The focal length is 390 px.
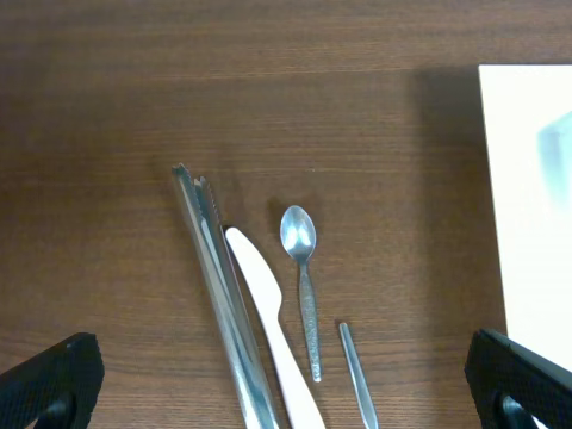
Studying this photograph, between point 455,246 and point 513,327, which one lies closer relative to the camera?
point 513,327

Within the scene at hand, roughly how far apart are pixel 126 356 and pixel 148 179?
0.498ft

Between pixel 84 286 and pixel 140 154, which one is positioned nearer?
pixel 84 286

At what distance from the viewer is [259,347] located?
0.30m

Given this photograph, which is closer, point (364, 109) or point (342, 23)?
point (364, 109)

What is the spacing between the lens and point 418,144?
336 millimetres

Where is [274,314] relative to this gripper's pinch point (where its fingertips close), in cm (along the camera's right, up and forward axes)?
(-0.8, -4.4, 20.7)

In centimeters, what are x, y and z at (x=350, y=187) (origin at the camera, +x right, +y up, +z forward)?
(5.5, 2.3, 33.0)

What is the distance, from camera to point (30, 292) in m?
0.33

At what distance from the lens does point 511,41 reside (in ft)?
1.18

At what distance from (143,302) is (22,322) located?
0.347 feet

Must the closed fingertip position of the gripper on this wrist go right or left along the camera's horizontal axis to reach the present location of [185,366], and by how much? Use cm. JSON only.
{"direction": "left", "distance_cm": 7.7}

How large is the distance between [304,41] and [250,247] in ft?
0.70

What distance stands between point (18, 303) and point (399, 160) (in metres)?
0.35

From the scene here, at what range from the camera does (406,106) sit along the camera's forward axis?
0.35 metres

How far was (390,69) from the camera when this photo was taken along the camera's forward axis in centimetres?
36.3

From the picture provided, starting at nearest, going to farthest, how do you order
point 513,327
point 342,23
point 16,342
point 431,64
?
point 513,327 < point 16,342 < point 431,64 < point 342,23

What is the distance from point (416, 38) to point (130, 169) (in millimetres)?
298

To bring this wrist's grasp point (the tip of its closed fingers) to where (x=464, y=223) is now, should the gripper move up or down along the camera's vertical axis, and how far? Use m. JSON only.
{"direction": "up", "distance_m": 0.027}

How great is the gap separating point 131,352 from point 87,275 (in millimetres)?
77

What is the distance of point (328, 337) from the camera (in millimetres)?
295

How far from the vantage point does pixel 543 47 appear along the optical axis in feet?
1.16

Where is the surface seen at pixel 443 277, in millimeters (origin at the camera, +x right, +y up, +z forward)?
(123, -49, 301)

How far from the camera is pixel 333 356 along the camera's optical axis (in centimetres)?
29.0

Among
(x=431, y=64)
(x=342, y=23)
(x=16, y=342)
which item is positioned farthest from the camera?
(x=342, y=23)

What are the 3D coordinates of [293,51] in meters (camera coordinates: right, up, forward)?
(0.008, 0.160, 0.379)

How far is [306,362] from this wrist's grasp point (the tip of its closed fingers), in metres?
0.21
